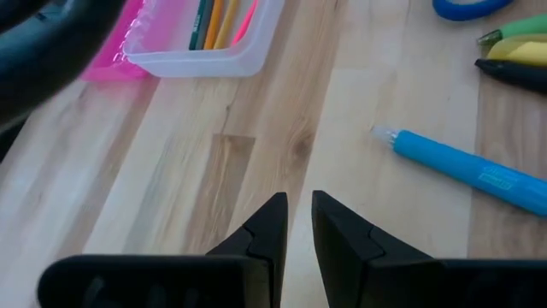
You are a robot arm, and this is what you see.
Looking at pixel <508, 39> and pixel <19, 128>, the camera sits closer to pixel <508, 39>.
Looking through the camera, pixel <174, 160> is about 22.6 centimeters away.
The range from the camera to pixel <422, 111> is 16.0 centimeters.
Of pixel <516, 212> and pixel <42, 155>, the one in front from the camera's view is pixel <516, 212>.
